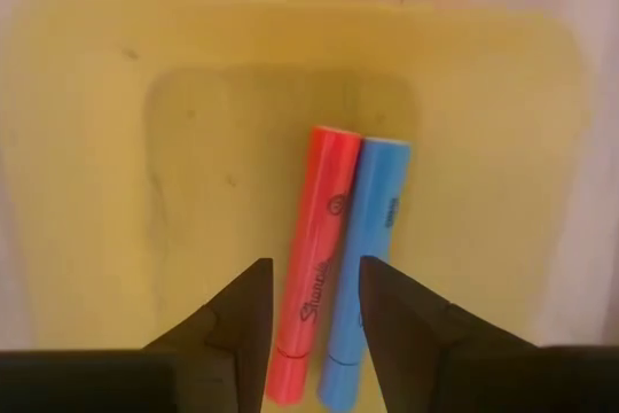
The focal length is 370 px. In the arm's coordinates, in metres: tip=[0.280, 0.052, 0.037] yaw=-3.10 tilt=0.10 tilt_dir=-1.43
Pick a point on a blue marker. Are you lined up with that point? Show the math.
Blue marker: at (370, 212)
Where the gripper would land: (312, 235)
Gap right in the picture ≈ 0.022 m
Gap up in the picture ≈ 0.008 m
Picture right, in the arm's axes = (cos(yaw), sin(yaw)) = (cos(-3.10), sin(-3.10)) = (-0.999, -0.042)
Picture up, in the arm's axes = (-sin(yaw), cos(yaw)) = (0.042, -0.999)
Move = gap right · picture right + gap up · picture up = 0.022 · (-0.999, -0.042) + 0.008 · (0.042, -0.999) = (-0.022, -0.009) m
New position = tip + move = (0.280, 0.052) + (-0.022, -0.009) = (0.258, 0.043) m
Distance to move = √((-0.022)² + (-0.009)²) = 0.024 m
Lined up (within 0.02 m)? 0.024 ≥ 0.02, so no
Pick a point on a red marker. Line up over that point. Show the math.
Red marker: at (313, 263)
Where the gripper would land: (312, 235)
Gap right in the picture ≈ 0.001 m
Gap up in the picture ≈ -0.011 m
Picture right, in the arm's axes = (cos(yaw), sin(yaw)) = (cos(-3.10), sin(-3.10)) = (-0.999, -0.042)
Picture up, in the arm's axes = (-sin(yaw), cos(yaw)) = (0.042, -0.999)
Move = gap right · picture right + gap up · picture up = 0.001 · (-0.999, -0.042) + (-0.011) · (0.042, -0.999) = (-0.001, 0.011) m
New position = tip + move = (0.280, 0.052) + (-0.001, 0.011) = (0.279, 0.063) m
Distance to move = √((-0.001)² + 0.011²) = 0.011 m
Lined up before moving (within 0.02 m)? 0.011 < 0.02, so yes
